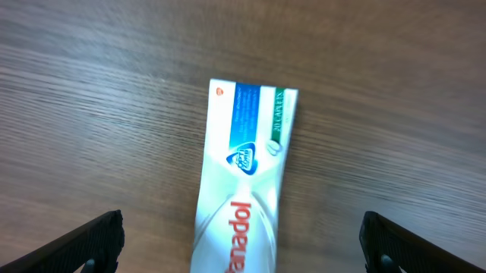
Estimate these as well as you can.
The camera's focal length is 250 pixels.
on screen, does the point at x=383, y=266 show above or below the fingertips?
below

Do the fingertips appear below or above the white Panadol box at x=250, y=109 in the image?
below

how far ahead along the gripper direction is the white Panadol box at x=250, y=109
0.06 metres

